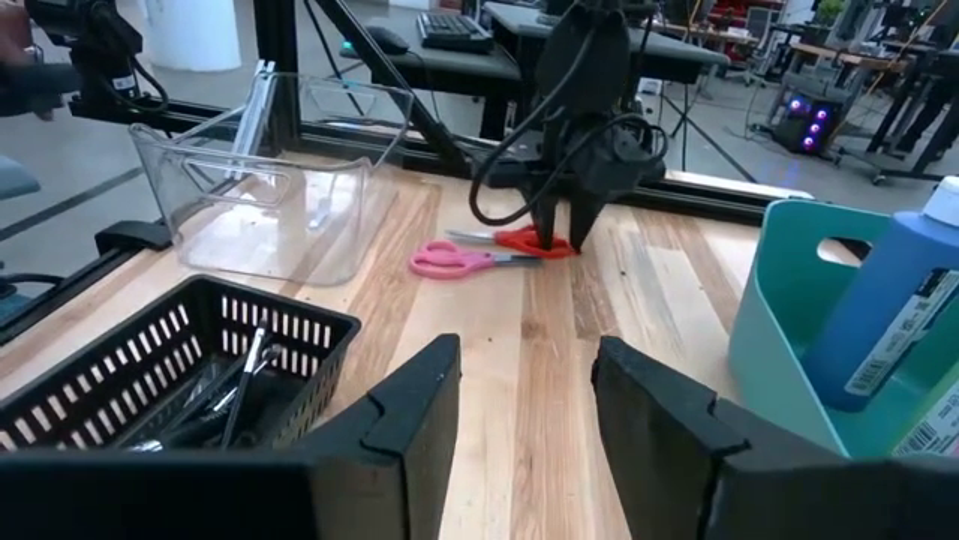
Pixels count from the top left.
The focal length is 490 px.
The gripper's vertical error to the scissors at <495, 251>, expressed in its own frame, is 9.4cm down.
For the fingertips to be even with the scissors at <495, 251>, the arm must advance 36.1cm.
